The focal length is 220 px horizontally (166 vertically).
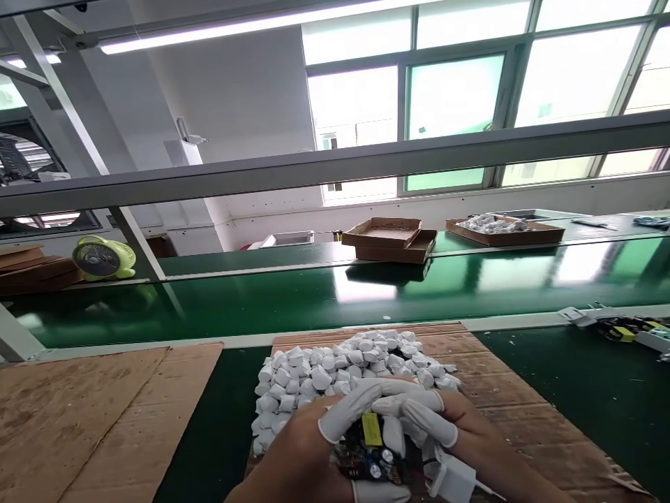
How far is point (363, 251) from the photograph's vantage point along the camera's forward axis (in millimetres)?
897

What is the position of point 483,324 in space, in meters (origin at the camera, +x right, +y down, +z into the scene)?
(0.293, 0.194, 0.484)

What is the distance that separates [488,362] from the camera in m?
0.390

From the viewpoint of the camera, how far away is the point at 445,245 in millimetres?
1131

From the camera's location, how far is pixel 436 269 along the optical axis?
8.709ft

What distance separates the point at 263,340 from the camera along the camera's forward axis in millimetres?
445

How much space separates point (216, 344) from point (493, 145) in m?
0.707

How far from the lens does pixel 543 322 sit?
1.638 feet

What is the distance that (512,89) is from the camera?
6.217 feet

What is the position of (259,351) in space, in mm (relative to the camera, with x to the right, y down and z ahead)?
(-151, 264, 420)

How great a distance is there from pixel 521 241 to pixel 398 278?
50.8 cm

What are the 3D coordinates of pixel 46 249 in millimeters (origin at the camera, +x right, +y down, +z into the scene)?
(-1822, -15, 1156)

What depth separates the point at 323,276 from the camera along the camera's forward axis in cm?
254.0

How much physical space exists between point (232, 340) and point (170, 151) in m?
0.487

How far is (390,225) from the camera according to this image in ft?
3.802
